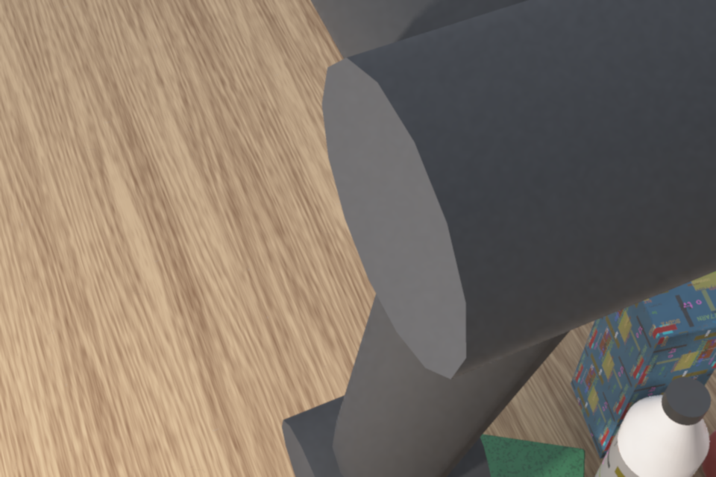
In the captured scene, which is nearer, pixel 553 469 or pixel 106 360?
pixel 553 469

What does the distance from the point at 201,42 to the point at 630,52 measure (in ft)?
3.10

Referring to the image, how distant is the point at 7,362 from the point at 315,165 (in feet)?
1.16

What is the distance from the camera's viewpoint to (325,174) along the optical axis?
1.07 m

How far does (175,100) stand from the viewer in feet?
3.69

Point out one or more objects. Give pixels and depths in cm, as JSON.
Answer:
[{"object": "bottle", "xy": [661, 434], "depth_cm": 73.3}]

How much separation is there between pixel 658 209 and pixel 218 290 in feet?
2.45

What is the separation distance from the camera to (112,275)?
3.275ft

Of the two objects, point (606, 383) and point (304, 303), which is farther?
point (304, 303)

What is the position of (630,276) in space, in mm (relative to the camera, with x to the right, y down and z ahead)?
(74, 10, 286)

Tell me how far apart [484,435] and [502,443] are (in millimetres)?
16

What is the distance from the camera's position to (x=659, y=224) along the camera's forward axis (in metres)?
0.28

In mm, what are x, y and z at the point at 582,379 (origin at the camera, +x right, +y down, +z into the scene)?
(192, 121, 904)

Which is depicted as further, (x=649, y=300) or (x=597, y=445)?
(x=597, y=445)

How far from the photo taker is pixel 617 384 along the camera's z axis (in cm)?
82.4

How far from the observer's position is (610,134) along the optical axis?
26.9cm

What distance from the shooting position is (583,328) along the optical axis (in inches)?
38.26

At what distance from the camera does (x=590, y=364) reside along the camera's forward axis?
2.881 ft
